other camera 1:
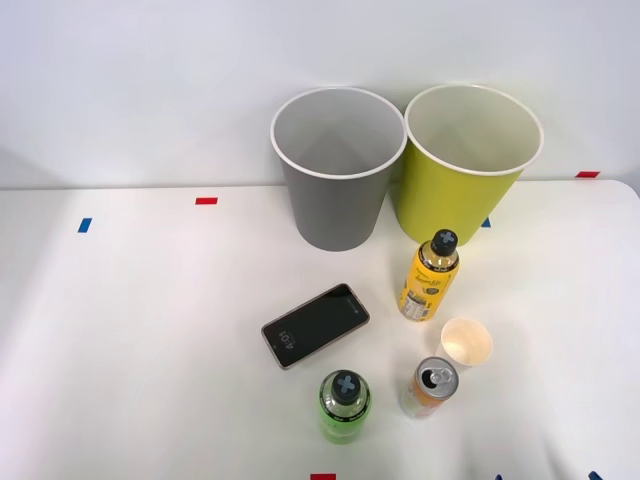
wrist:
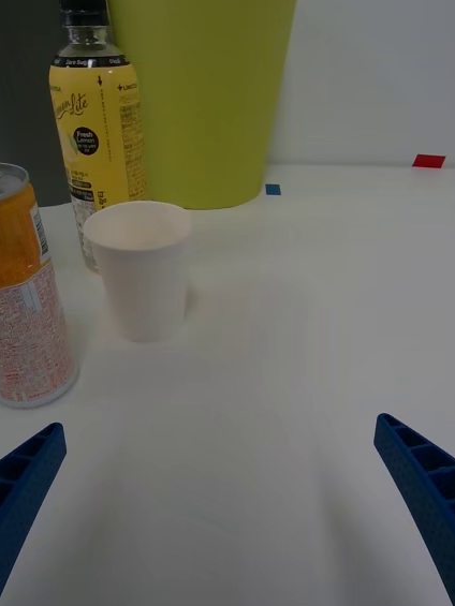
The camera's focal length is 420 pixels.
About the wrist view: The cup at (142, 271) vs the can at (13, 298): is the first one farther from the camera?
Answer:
yes
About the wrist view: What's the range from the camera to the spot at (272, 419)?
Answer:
Somewhere near 24.9 centimeters.
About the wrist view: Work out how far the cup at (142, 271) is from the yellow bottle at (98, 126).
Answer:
The distance is about 12.2 centimeters.
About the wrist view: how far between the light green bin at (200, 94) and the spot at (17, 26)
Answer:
~17.5 centimeters
